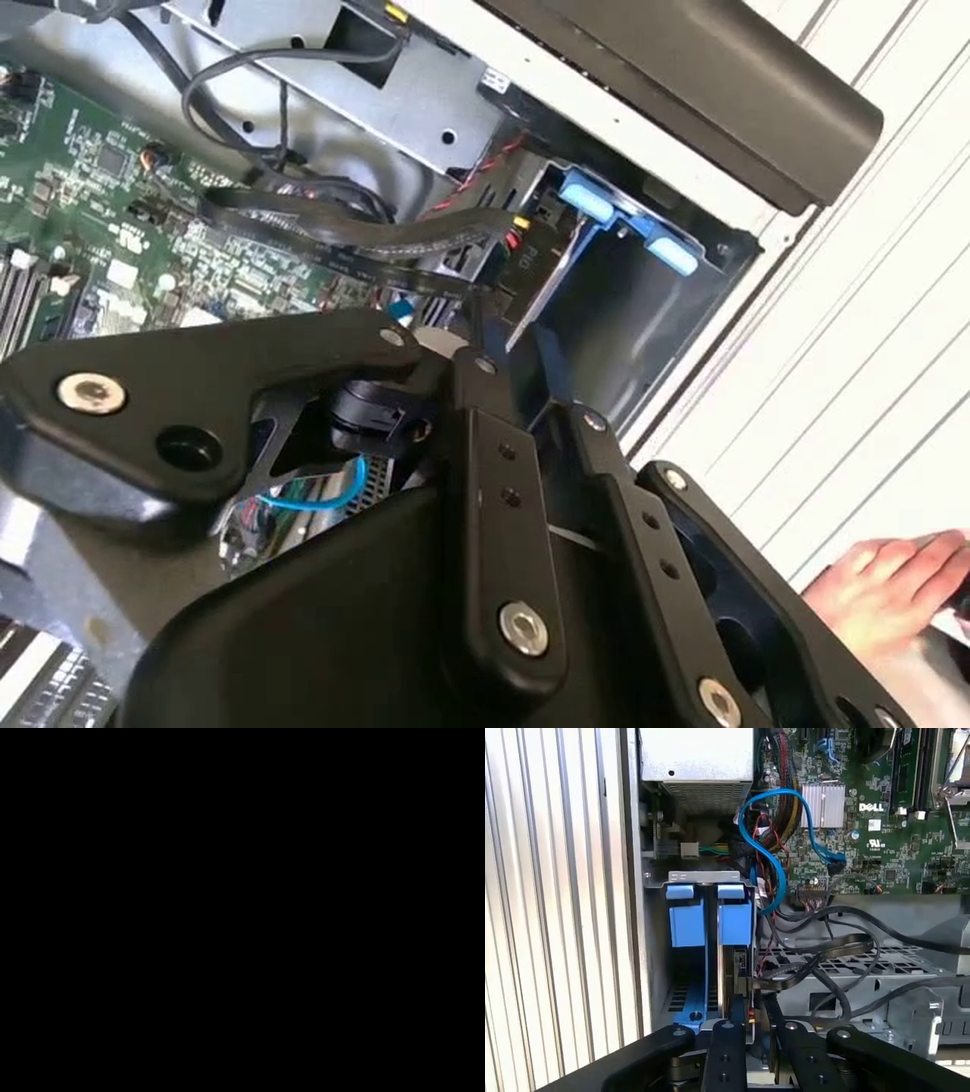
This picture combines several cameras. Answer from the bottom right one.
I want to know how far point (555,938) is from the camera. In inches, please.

Roughly 13 inches from the viewpoint.

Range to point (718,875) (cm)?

The depth is 19 centimetres.

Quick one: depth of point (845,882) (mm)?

The depth is 329 millimetres.

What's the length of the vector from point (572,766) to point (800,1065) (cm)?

Close to 35 centimetres.

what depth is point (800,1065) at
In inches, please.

It's about 3 inches away.

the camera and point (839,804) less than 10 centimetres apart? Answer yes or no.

no

